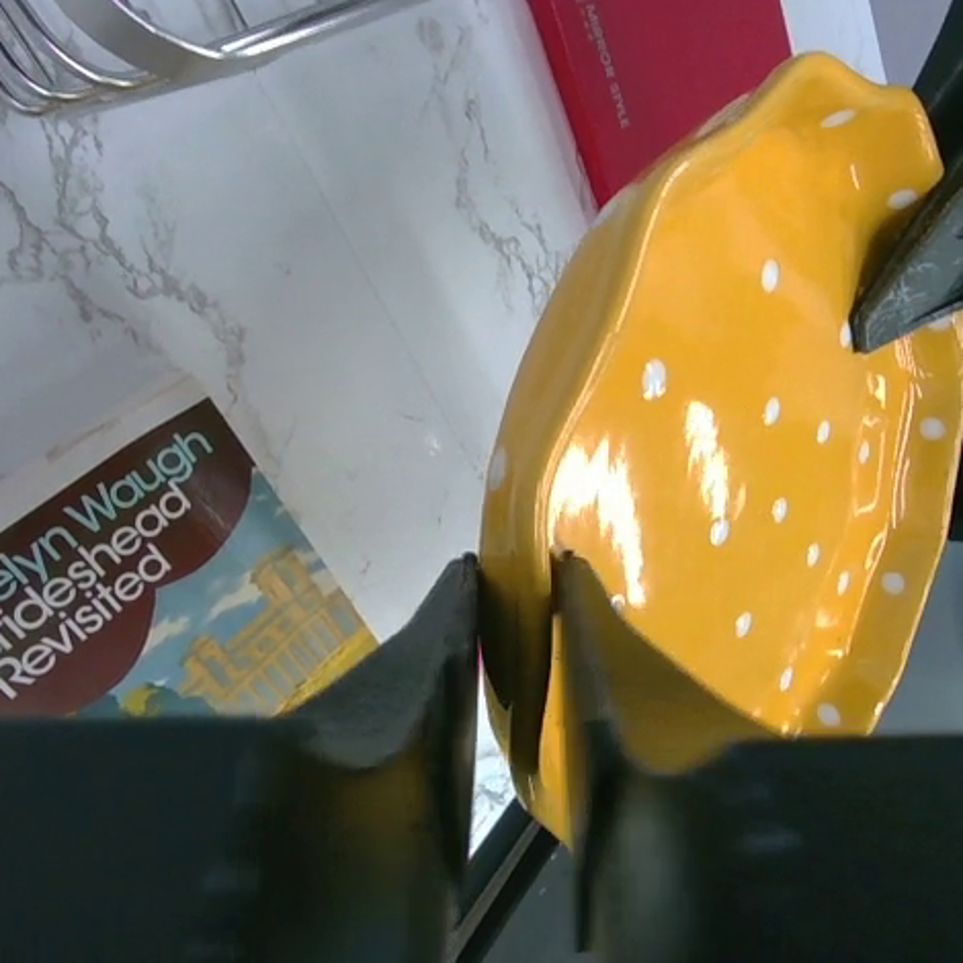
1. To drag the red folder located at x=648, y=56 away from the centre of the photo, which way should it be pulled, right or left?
right
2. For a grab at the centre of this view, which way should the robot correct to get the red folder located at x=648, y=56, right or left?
right
